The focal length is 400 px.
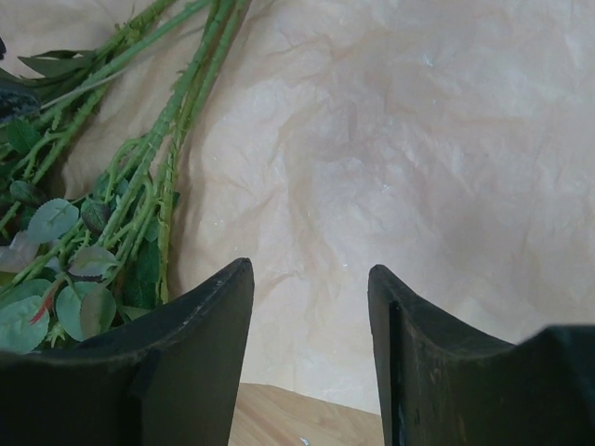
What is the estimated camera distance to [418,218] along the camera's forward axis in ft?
0.720

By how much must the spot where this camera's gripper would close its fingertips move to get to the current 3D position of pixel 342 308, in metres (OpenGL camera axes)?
(0.024, -0.036, -0.095)

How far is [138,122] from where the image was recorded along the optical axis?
0.930 feet

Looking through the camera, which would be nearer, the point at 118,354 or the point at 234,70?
the point at 118,354

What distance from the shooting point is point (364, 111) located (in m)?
0.222

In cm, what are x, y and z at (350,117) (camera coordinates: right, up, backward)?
(3.0, 6.0, -22.5)

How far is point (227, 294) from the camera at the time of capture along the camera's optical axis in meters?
0.112

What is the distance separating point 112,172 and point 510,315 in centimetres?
25.9

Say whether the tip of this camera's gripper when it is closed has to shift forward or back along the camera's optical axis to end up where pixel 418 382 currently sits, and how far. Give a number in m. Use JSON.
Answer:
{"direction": "back", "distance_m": 0.087}

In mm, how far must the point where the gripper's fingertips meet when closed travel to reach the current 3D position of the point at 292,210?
102

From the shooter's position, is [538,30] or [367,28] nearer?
[538,30]

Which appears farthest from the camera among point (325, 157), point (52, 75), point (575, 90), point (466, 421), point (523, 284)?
point (52, 75)

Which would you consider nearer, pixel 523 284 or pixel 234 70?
pixel 523 284

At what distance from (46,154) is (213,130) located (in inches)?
5.21

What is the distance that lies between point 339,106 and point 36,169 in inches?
8.94

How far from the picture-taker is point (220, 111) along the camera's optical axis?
0.253 metres

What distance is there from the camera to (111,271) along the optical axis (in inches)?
9.77

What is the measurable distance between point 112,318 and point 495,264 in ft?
0.744

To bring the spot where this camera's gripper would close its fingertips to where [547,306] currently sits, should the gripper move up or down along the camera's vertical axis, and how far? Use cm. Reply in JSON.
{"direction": "down", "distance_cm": 2.6}

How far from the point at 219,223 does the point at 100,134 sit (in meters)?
0.116

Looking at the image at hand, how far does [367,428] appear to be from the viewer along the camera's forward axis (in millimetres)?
253

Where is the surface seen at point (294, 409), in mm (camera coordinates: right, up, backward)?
(-2, -127, -273)

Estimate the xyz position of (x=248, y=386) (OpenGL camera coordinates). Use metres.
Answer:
(-0.034, -0.116, -0.286)

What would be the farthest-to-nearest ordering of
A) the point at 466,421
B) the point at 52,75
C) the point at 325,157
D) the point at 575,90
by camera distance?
the point at 52,75 → the point at 325,157 → the point at 575,90 → the point at 466,421

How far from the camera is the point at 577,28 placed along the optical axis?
0.177 m

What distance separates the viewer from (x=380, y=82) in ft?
0.712

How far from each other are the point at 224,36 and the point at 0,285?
0.230 meters
